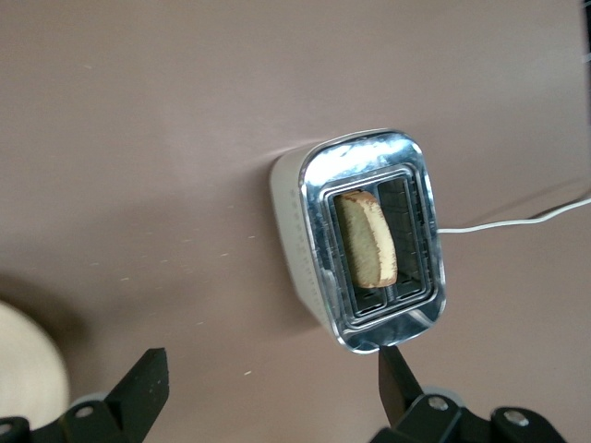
- measured depth of point column 322, row 233 (inches): 15
- point column 62, row 323-point column 372, row 305 closer to camera: point column 372, row 305
- Euclidean point column 484, row 125–point column 322, row 233 (inches): 17
